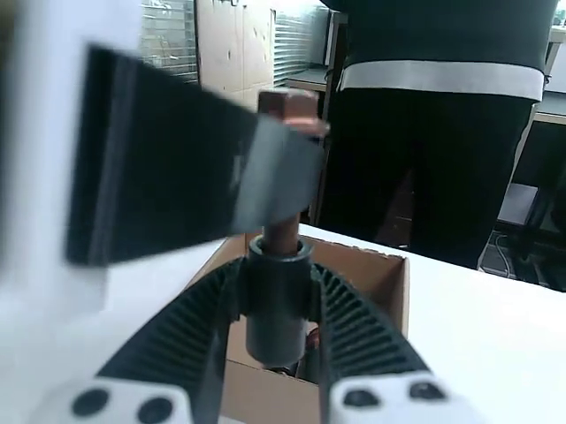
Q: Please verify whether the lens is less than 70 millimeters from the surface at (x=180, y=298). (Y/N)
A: N
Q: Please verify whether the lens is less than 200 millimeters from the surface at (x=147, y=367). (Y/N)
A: Y
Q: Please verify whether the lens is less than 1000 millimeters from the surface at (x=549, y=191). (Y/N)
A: N
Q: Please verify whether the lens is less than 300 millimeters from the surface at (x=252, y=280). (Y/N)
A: Y
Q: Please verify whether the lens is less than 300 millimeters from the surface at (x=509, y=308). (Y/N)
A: N
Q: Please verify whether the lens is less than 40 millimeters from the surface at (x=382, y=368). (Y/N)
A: N
